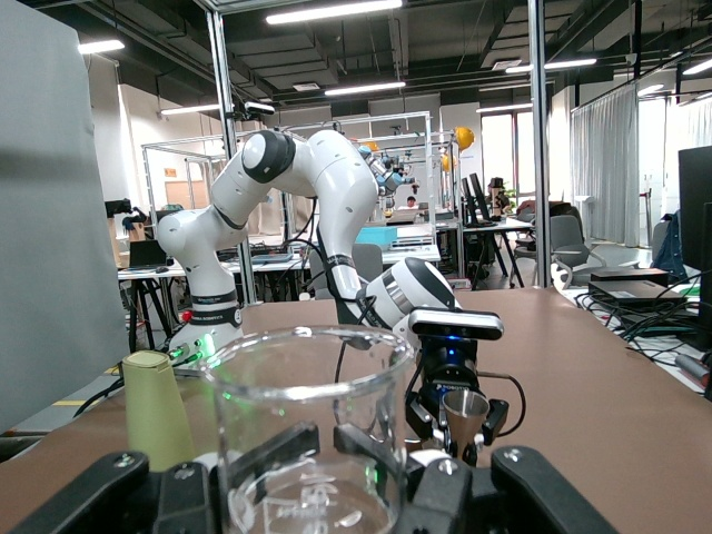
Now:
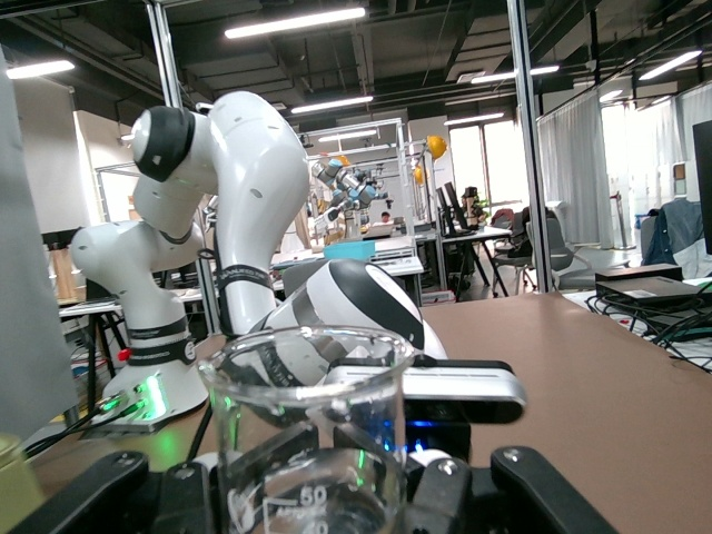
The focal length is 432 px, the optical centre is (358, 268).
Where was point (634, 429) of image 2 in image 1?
[578, 398]
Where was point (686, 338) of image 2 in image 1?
[649, 334]
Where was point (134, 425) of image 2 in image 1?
[193, 370]
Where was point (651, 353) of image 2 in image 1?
[614, 344]
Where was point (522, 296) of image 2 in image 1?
[525, 289]
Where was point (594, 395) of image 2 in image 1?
[557, 373]
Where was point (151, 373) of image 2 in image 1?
[208, 331]
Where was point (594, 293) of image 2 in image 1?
[586, 290]
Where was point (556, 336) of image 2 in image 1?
[542, 326]
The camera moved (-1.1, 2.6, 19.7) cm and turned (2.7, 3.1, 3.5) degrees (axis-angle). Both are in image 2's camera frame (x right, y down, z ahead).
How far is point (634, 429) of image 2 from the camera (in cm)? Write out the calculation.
Match in image 1: (578, 398)
Lens distortion: small
With the camera's turn undone = (578, 398) rotated by (-2.7, -3.1, -3.5) degrees = (560, 404)
Disparity in x = 560 − 634 = -74 px
Pixels from centre = 560 − 358 = 202 px
Depth = (focal length × move right − pixels from centre × move ahead) / disparity = (432 × (-1.1) − 202 × 19.7) / (-74) = (-475.2 − 3979.4) / (-74) = -4454.6 / (-74) = 60.2 cm
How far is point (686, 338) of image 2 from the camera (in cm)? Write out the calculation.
Match in image 1: (649, 334)
Lens distortion: small
With the camera's turn undone = (649, 334) rotated by (-2.7, -3.1, -3.5) degrees = (622, 336)
Disparity in x = 622 − 686 = -64 px
Pixels from centre = 622 − 358 = 264 px
Depth = (focal length × move right − pixels from centre × move ahead) / disparity = (432 × (-1.1) − 264 × 19.7) / (-64) = (-475.2 − 5200.8) / (-64) = -5676 / (-64) = 88.7 cm
